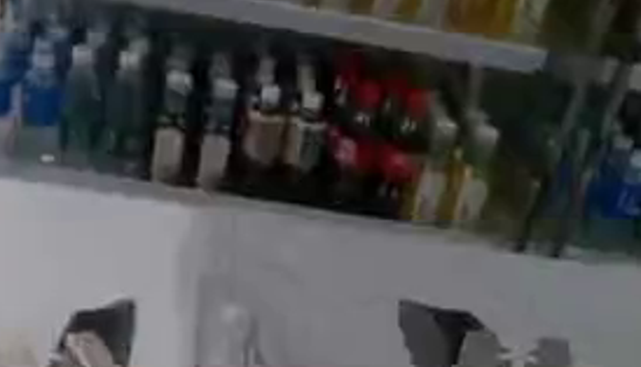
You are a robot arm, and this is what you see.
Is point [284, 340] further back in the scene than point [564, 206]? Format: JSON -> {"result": false}
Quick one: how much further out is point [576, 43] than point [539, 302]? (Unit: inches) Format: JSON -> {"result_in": 28.4}
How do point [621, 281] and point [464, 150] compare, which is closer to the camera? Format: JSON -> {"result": "point [621, 281]"}
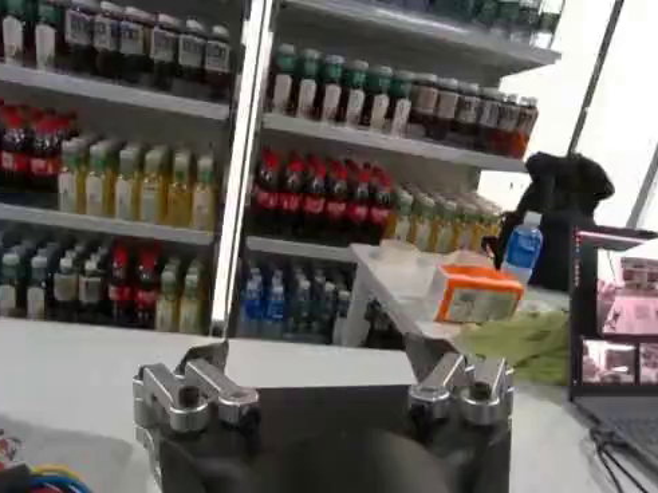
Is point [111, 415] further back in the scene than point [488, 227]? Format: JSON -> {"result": false}
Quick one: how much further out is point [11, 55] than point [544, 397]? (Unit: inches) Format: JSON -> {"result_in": 18.9}
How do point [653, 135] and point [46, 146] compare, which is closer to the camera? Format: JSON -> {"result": "point [46, 146]"}
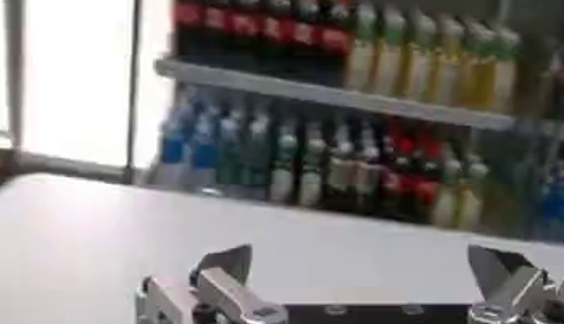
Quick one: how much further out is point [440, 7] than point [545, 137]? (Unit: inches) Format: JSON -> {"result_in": 14.3}
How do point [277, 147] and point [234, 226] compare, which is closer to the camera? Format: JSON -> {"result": "point [234, 226]"}
